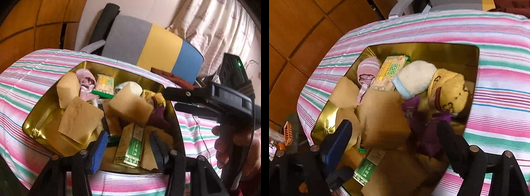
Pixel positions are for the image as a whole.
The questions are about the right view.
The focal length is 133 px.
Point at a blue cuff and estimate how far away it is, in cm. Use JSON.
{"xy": [402, 88], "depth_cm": 21.4}
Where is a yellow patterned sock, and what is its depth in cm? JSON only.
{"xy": [450, 94], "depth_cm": 15.1}
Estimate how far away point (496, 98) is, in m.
0.157
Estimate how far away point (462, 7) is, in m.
0.632
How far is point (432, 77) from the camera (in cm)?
20.3
